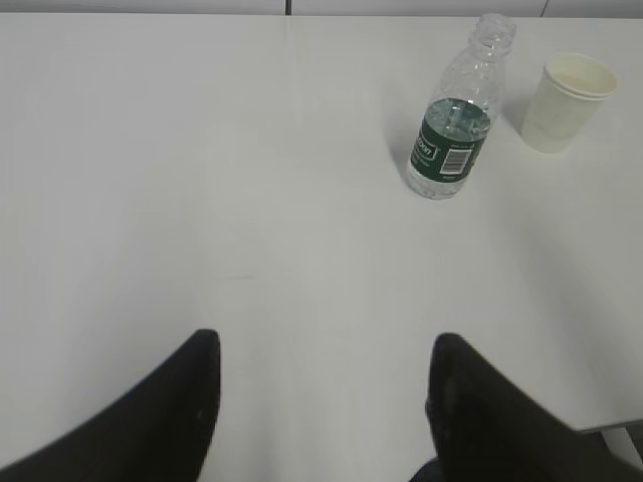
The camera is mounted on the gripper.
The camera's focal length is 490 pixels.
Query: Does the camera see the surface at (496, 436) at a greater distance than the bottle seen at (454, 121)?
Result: No.
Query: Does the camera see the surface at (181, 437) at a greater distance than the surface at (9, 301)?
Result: No.
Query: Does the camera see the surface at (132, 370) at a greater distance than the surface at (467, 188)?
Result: No.
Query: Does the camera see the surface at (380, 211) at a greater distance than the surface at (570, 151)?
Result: No.
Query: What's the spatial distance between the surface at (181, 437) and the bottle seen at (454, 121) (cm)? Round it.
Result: Roughly 35 cm.
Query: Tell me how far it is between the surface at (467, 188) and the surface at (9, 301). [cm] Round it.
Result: Just about 39 cm.
